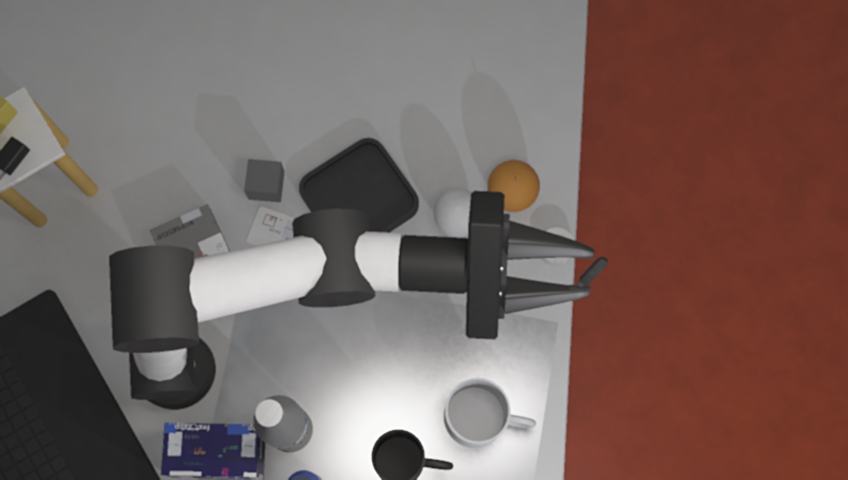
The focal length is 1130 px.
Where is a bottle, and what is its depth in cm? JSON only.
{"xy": [283, 424], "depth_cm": 129.8}
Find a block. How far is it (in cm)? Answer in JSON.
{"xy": [264, 180], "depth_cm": 152.2}
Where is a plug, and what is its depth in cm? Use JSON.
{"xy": [592, 271], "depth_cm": 115.2}
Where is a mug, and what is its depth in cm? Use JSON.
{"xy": [402, 456], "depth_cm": 147.5}
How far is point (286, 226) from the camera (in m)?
1.55
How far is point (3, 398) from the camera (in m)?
1.48
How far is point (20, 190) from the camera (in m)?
1.56
